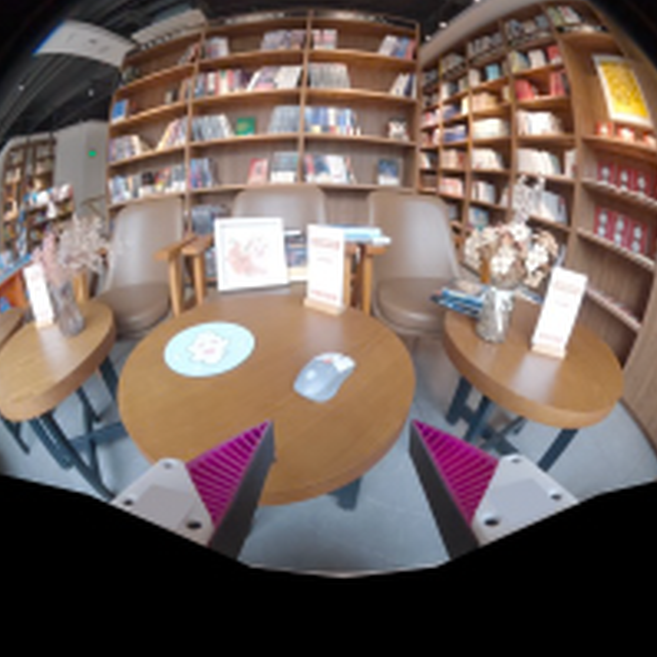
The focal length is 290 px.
The grey mouse at (325, 374) or the round light-blue mouse mat at (209, 351): which one is nearer the camera?
From the camera's viewpoint, the closer of the grey mouse at (325, 374) and the round light-blue mouse mat at (209, 351) is the grey mouse.
I want to know how far the round wooden table at (229, 404) is from the camera. Measure in m.
In this image, the depth of the round wooden table at (229, 404) is roughly 0.444 m.
Looking at this photo, what's the depth of point (193, 318)? Measure in m.
The range from the camera to point (193, 318) is 0.692 m.
Tell which is farther away: point (391, 173) or point (259, 245).
Of point (391, 173) and point (259, 245), the more distant from the viewpoint is point (391, 173).
Give me the depth of point (417, 203). Measure in m.
The camera is separated from point (417, 203) by 1.300 m.
How far is point (318, 272) from where the picture was taken? Measure in m.
Point (318, 272) has a depth from the camera of 0.727 m.
